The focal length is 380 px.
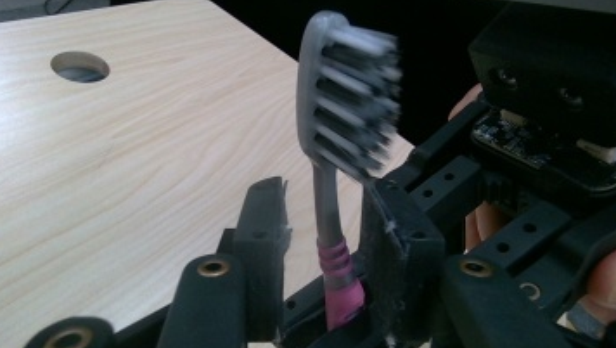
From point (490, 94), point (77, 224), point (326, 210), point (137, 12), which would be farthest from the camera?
point (137, 12)

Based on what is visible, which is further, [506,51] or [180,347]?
[506,51]

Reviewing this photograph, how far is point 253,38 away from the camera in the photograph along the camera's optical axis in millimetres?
521

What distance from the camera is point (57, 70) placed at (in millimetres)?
345

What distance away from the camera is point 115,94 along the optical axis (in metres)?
0.34

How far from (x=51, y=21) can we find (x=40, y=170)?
0.20 m

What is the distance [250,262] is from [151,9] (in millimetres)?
477

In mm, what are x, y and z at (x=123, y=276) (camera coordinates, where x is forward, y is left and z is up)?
(234, 120, -66)

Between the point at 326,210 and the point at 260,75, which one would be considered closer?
the point at 326,210

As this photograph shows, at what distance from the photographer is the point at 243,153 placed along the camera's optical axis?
0.36 metres

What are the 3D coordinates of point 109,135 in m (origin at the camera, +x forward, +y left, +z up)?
(0.304, 0.166, 0.032)

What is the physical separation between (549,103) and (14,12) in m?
1.80

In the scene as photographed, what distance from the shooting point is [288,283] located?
0.28 metres

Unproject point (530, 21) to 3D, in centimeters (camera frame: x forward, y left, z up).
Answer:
(9.2, -5.2, 3.6)

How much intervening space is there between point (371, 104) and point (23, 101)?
324mm

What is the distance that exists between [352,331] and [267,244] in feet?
0.10

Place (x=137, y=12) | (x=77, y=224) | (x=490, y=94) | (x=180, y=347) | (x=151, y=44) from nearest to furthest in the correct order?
(x=180, y=347) < (x=490, y=94) < (x=77, y=224) < (x=151, y=44) < (x=137, y=12)

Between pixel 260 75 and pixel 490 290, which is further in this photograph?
pixel 260 75

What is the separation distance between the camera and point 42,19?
14.48 inches

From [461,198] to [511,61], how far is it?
4.7 centimetres

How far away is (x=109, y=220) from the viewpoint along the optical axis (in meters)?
0.26

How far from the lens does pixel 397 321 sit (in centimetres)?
9.0

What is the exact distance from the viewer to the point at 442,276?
0.09 metres
